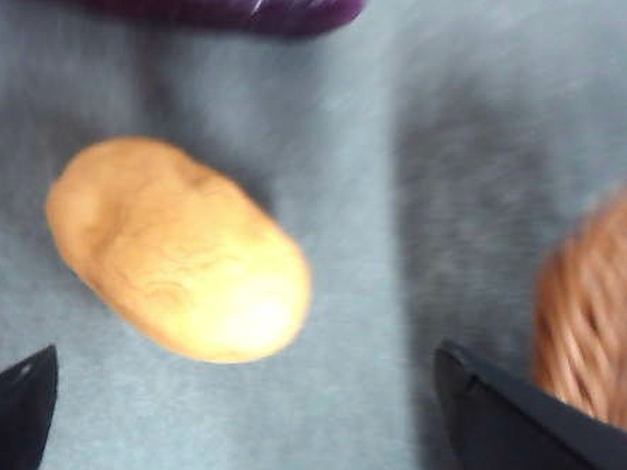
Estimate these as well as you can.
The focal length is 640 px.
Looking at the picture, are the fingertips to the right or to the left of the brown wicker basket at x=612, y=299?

Left

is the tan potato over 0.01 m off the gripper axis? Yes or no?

Yes

